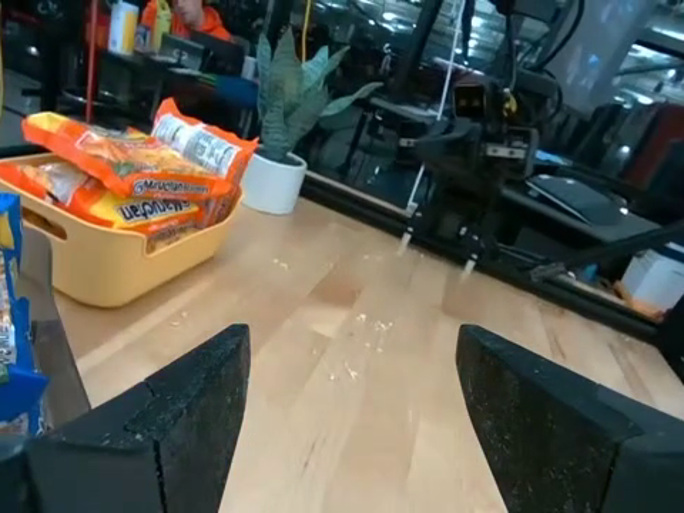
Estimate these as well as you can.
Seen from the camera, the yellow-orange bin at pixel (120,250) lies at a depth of 32.8 cm.
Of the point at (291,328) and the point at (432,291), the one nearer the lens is the point at (291,328).
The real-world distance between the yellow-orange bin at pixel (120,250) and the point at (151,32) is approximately 229.1 cm.
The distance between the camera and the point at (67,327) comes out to 33.1 cm.
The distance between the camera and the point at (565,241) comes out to 111.8 cm.
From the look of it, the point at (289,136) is 64.6 cm from the camera.
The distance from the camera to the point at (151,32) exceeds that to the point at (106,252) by 186.3 cm.
